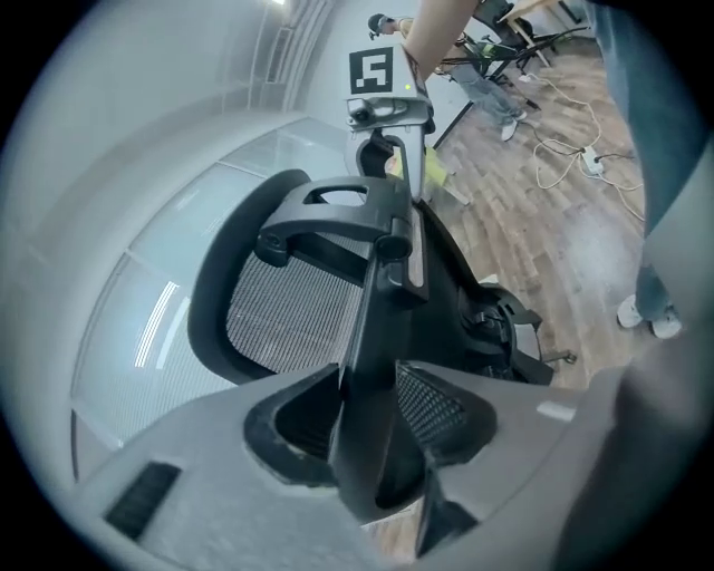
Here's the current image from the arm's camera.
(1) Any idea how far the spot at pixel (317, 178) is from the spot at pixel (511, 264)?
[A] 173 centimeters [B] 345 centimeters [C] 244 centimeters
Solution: [A]
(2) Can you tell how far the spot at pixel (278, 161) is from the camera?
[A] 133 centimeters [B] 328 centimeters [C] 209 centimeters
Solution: [A]
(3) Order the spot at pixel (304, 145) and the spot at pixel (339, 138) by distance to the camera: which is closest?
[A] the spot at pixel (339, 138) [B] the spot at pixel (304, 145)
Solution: [B]
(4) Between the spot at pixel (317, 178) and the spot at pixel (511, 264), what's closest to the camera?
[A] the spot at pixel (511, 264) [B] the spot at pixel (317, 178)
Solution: [A]
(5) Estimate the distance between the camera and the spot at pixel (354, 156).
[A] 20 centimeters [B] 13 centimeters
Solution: [A]
